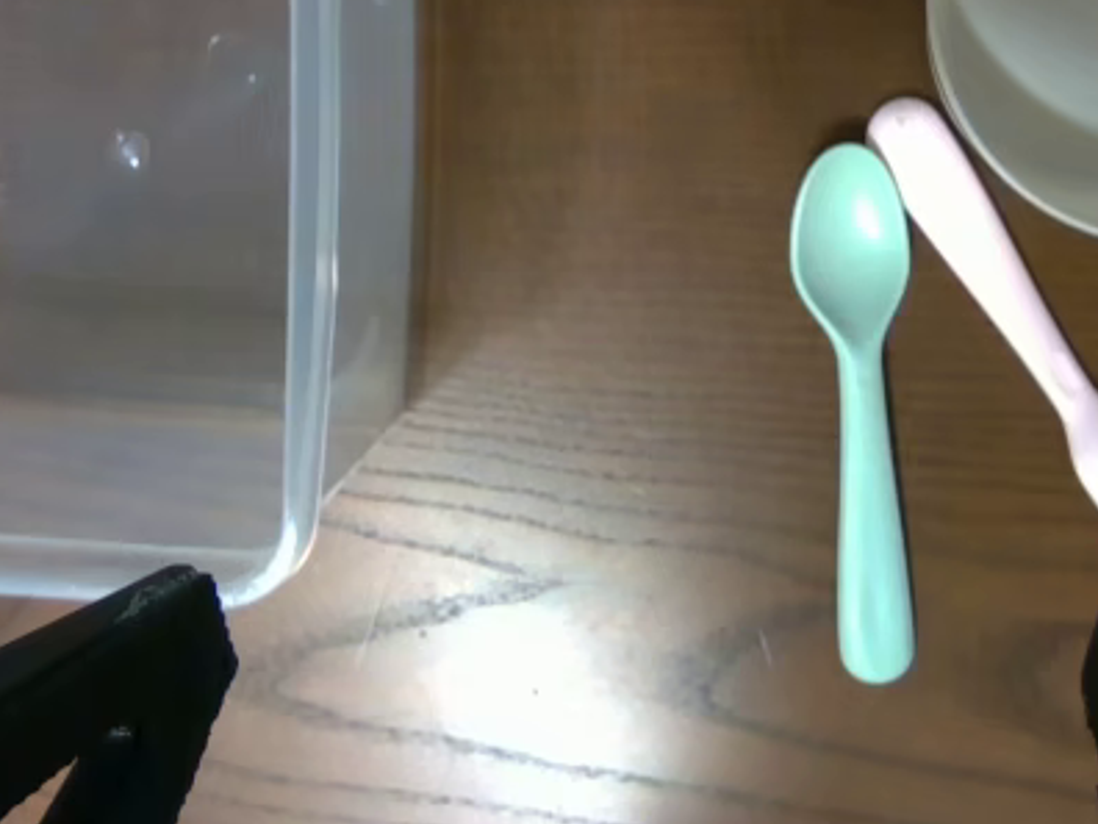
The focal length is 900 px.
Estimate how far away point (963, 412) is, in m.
0.265
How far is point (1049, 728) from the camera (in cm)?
27.6
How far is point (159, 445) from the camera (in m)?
0.281
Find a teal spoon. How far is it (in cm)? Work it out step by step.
Location: (852, 234)
Endpoints: (848, 145), (855, 675)
Span in the image = √((855 − 848)² + (675 − 145)²) = 530 px
Physical span ≈ 15.9 cm
Distance from the camera = focal length × physical span / span in the image = 900 × 15.9 / 530 = 27.0 cm
